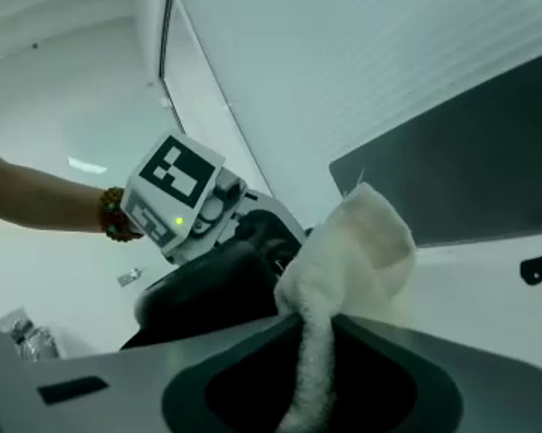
Query: How do pixel (194, 74) and pixel (190, 214) compare, which is closer to the camera?
a. pixel (190, 214)
b. pixel (194, 74)
Result: a.
Query: I want to know how far pixel (297, 331) is from the camera.
a. 9.7 centimetres
b. 15.3 centimetres
c. 6.1 centimetres
Result: a.
Query: Which of pixel (462, 51) and pixel (154, 161) is at the greater distance from the camera?
a. pixel (462, 51)
b. pixel (154, 161)
Result: a.
Query: Pixel (145, 206) further away than pixel (383, 191)?
a. Yes
b. No
Result: b.
